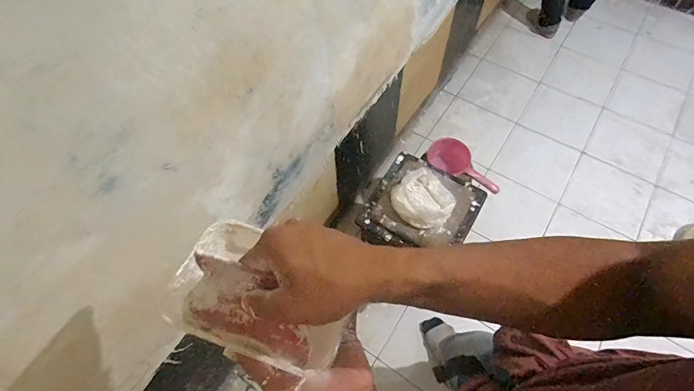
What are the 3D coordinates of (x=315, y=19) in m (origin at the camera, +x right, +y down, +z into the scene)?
(-0.055, -0.310, 0.668)

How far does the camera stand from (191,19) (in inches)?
18.16

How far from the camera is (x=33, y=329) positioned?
497mm

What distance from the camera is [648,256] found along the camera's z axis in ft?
0.947

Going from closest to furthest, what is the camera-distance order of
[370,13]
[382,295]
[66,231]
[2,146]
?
[382,295] → [2,146] → [66,231] → [370,13]

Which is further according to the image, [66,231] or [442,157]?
[442,157]

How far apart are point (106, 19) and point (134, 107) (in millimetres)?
103

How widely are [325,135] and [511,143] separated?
941mm

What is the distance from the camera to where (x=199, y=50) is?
0.495 metres

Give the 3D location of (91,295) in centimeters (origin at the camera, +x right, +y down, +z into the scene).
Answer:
(-38.0, 14.9, 56.4)

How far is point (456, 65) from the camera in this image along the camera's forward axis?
5.771 ft

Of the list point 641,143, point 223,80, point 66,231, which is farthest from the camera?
point 641,143

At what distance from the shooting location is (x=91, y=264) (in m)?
0.537

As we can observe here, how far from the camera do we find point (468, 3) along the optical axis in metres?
1.616

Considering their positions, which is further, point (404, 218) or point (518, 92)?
point (518, 92)

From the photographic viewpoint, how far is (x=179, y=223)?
65.2 centimetres

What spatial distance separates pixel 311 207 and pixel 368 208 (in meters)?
0.163

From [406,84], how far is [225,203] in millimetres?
1064

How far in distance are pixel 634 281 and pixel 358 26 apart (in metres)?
0.736

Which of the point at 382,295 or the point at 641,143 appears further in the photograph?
the point at 641,143

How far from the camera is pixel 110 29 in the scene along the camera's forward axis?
387mm

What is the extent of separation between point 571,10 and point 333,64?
5.996 ft

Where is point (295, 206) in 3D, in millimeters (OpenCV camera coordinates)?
(-137, 29, 1011)
